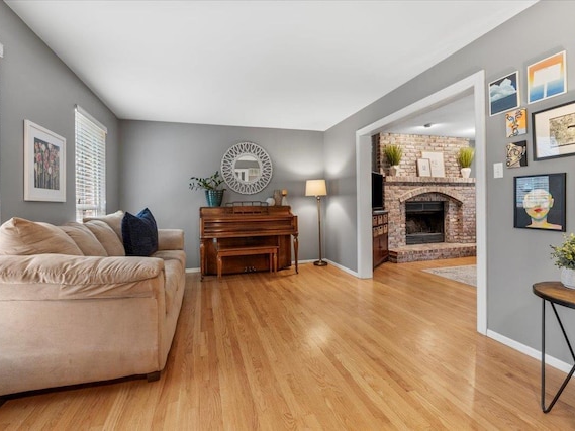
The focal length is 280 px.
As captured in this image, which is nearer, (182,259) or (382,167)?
(182,259)

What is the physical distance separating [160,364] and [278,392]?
2.33ft

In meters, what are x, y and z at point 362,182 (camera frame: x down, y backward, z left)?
(-0.48, -4.08, -1.06)

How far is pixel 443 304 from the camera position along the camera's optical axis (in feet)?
9.98

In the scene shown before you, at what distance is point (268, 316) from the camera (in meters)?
2.68

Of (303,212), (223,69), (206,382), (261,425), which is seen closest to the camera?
(261,425)

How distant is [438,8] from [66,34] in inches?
107

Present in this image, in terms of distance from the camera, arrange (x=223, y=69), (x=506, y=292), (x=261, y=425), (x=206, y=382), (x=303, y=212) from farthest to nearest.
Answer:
(x=303, y=212) > (x=223, y=69) > (x=506, y=292) > (x=206, y=382) > (x=261, y=425)

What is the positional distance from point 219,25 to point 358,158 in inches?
101

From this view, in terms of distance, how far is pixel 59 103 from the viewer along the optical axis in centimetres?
243

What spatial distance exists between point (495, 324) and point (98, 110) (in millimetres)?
4582

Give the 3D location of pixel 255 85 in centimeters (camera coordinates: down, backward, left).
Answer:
(-144, -310, 36)

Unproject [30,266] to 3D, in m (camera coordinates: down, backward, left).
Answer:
(0.26, -1.38, 1.30)

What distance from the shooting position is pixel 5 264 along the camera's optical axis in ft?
4.44

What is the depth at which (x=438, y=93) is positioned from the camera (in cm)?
266

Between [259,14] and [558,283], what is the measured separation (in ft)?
8.18

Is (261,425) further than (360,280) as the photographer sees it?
No

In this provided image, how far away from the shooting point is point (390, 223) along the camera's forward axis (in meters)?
5.55

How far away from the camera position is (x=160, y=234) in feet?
11.2

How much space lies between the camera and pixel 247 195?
4703mm

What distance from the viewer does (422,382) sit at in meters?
1.69

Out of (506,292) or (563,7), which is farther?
(506,292)

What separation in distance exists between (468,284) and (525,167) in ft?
7.41
